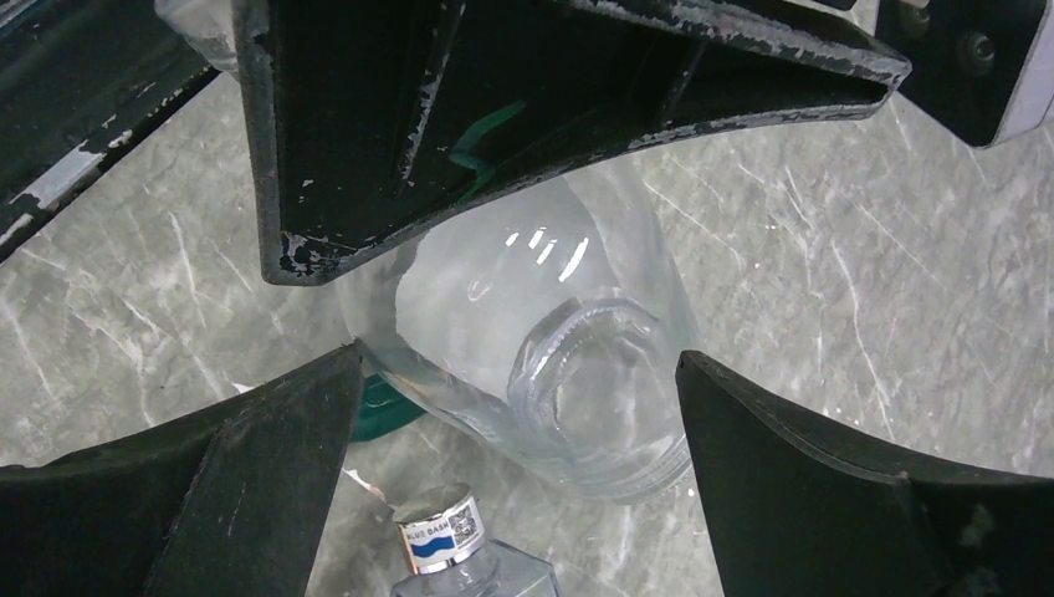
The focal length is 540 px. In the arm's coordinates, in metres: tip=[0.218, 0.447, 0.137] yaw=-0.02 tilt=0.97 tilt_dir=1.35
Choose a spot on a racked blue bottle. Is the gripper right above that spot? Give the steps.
Racked blue bottle: pixel (466, 565)
Spot straight below the gripper: (456, 351)
Offset right in the picture ≈ -0.002 m
Offset up in the picture ≈ -0.081 m
Picture right, in the arm's axes = (cos(yaw), sin(yaw)) = (cos(-0.02), sin(-0.02)) = (1.000, -0.020)
Picture up, in the arm's axes = (-sin(yaw), cos(yaw)) = (0.020, 1.000)
Move = offset right × picture right + offset up × picture up = -0.002 × (1.000, -0.020) + (-0.081) × (0.020, 1.000) = (-0.004, -0.081) m
Goal = tip + move = (0.218, 0.447) + (-0.004, -0.081) = (0.214, 0.366) m
Distance to move = √((-0.004)² + (-0.081)²) = 0.081 m
Lined up (within 0.02 m)? 0.081 ≥ 0.02, so no
